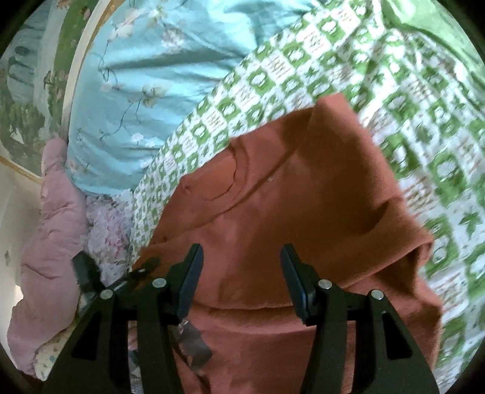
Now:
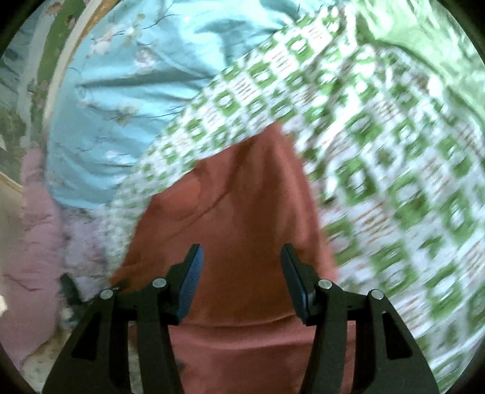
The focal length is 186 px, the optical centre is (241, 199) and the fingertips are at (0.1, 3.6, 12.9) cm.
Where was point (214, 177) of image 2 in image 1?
[250, 154]
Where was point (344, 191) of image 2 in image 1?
[389, 166]
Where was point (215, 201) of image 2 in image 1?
[251, 179]
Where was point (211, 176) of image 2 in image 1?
[247, 154]
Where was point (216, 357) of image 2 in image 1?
[250, 343]
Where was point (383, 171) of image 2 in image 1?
[423, 148]
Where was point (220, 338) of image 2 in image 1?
[256, 323]
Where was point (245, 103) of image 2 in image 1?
[279, 81]
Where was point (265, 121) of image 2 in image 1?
[302, 98]
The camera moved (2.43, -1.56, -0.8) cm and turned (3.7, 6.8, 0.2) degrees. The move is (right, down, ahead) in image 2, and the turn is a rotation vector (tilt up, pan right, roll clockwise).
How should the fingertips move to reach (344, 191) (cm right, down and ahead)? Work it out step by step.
In image 1: (389, 166)
Lens distortion: too large to triangulate
Depth ≈ 16.0 cm
Right of the camera ≈ 10.0 cm
Down from the camera ≈ -0.7 cm
From the fingertips = (right, down, depth) − fingertips = (10.0, -0.7, 16.0) − (0.1, 3.6, 12.9) = (9.9, -4.3, 3.1) cm
Is that point where the fingertips would close? no
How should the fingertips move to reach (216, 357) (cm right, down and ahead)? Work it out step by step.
In image 1: (250, 343)
Lens distortion: too large to triangulate
Depth ≈ 17.0 cm
Right of the camera ≈ -3.2 cm
Down from the camera ≈ 20.1 cm
From the fingertips = (right, down, depth) − fingertips = (-3.2, 20.1, 17.0) − (0.1, 3.6, 12.9) = (-3.3, 16.5, 4.1) cm
Is that point where the fingertips would close? no
